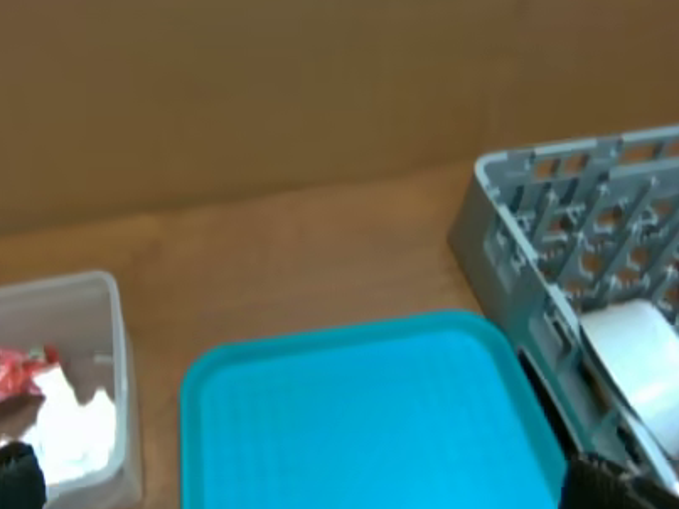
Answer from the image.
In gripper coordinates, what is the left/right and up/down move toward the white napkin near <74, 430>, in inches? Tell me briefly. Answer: It's 7.2in to the left and 9.0in down.
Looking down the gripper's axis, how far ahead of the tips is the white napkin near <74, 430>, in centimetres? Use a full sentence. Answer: Depth-wise, along the approach, the white napkin near <74, 430> lies in front of the fingers by 26.7cm.
